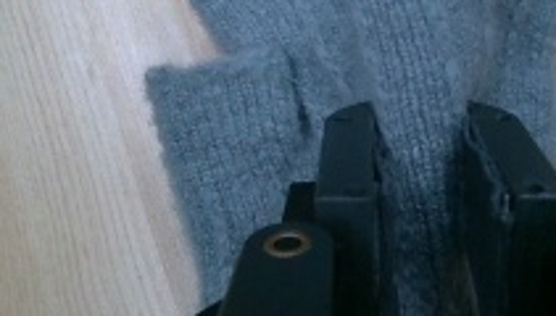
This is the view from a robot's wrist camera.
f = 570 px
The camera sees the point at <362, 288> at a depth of 7.5 cm.
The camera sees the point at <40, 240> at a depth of 17.4 cm.
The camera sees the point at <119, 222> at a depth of 17.0 cm.
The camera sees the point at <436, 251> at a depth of 9.4 cm.
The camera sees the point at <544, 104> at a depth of 11.8 cm.
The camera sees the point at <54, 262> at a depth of 17.2 cm.
